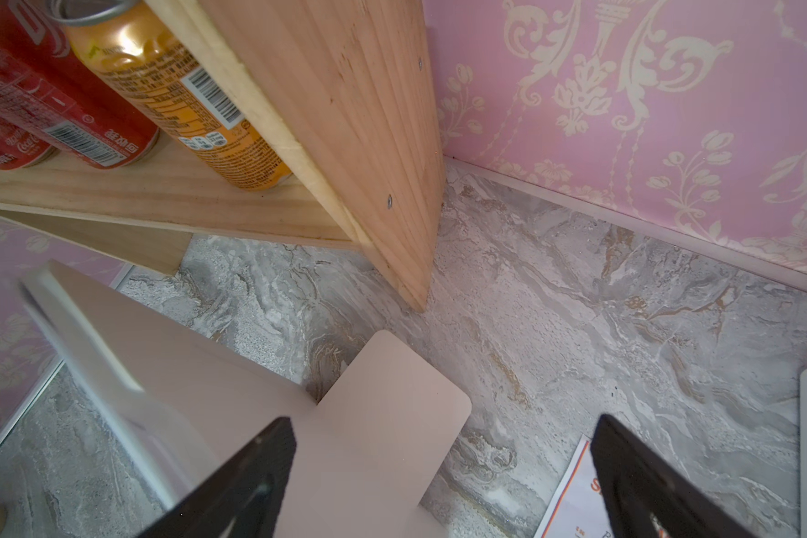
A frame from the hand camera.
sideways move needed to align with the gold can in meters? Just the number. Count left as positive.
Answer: 0.135
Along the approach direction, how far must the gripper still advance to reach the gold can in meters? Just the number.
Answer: 0.091
